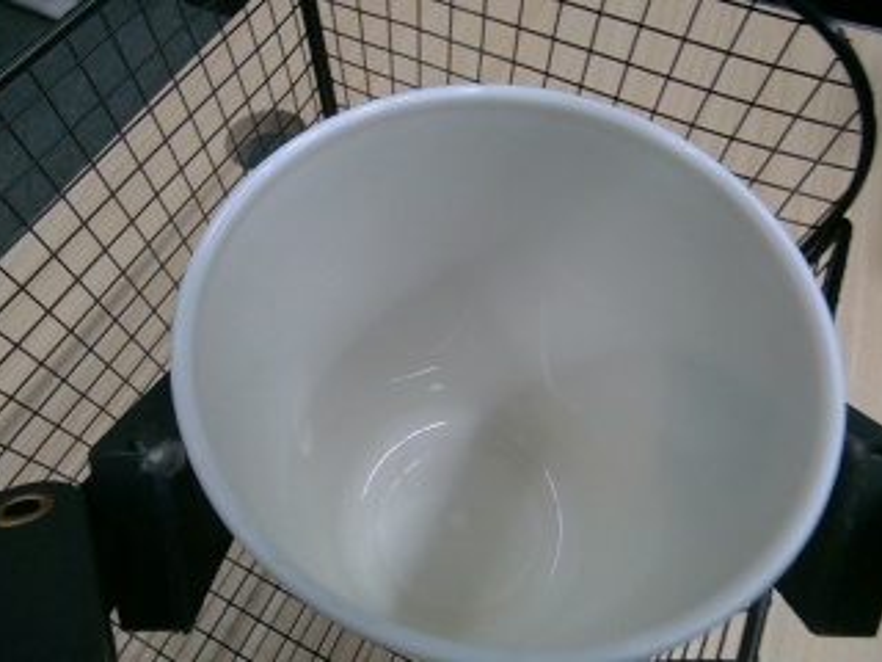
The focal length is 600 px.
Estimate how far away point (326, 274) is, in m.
0.081
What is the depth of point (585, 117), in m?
0.069
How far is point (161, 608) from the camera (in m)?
0.068
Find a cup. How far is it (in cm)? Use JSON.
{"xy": [503, 373], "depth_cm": 11.3}
